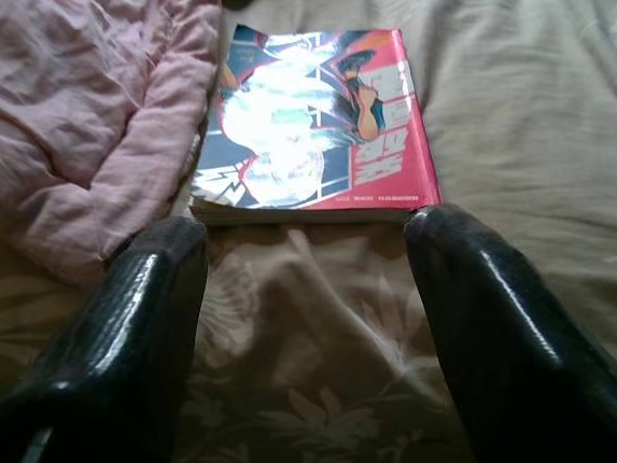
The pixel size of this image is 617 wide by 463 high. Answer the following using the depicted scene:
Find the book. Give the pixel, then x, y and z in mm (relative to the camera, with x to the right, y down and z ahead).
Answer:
[318, 127], at (6, -72, 297)

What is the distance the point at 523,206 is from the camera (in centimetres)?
26.0

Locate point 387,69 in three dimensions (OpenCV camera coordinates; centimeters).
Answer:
(6.2, -12.9, 33.8)

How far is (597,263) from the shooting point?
0.782 ft

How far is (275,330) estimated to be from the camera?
0.237 metres

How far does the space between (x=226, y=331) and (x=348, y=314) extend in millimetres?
68

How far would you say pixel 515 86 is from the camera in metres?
0.326

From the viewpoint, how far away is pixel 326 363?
0.238 metres

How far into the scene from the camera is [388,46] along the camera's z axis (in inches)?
14.11

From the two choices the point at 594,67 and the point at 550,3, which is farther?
the point at 550,3

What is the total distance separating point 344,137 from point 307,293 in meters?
0.114

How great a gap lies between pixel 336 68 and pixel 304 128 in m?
0.081

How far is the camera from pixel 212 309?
24.2cm

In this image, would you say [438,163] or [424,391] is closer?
[424,391]

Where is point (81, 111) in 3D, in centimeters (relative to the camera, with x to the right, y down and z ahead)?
(-14.8, -7.8, 27.3)

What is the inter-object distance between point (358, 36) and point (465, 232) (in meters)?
0.342

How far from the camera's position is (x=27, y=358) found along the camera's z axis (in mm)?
249

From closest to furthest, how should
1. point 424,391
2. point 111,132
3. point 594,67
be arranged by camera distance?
point 424,391 < point 111,132 < point 594,67
